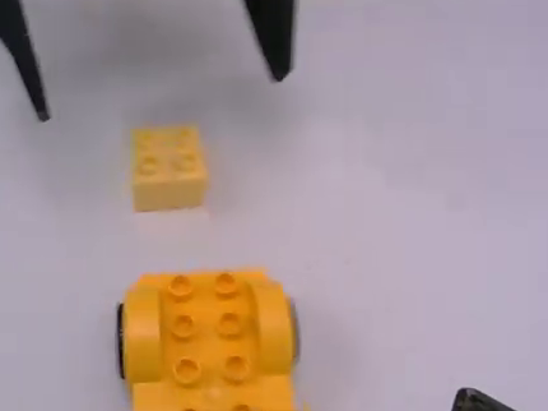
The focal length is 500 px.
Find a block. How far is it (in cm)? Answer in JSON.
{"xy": [168, 166], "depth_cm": 22.2}
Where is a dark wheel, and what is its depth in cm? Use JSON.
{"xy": [120, 355], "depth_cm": 17.3}
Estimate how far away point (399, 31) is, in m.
0.336
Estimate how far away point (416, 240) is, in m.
0.227
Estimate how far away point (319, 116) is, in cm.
27.8
